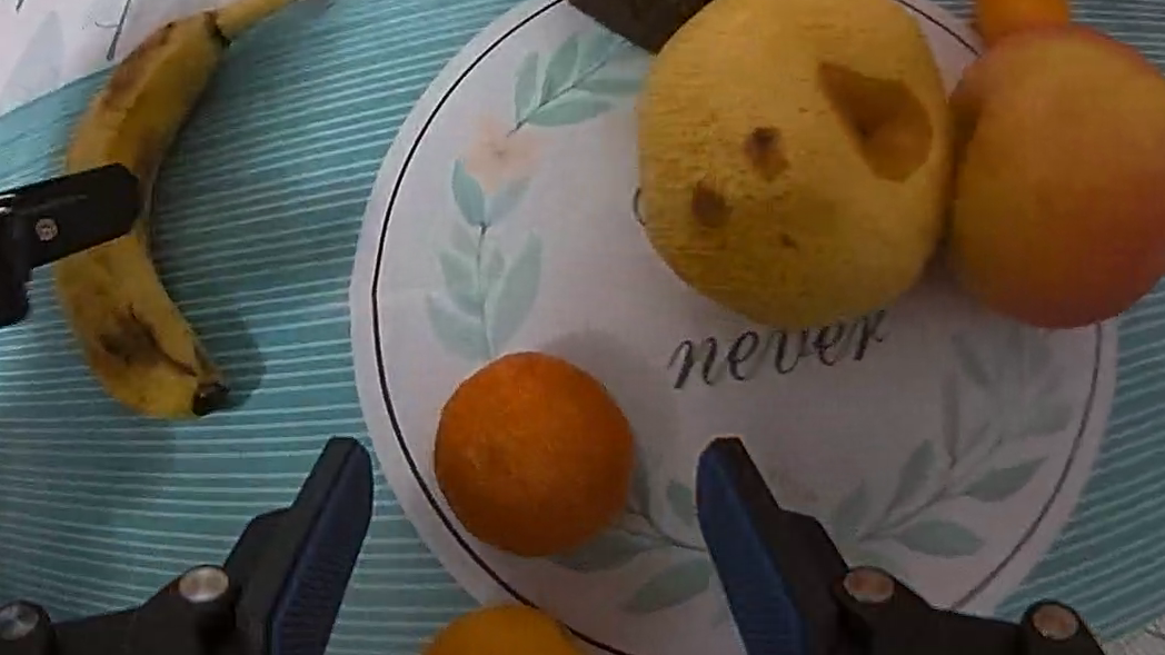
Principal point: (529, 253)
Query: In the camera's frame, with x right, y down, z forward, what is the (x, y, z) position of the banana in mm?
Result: (-102, 15, 151)
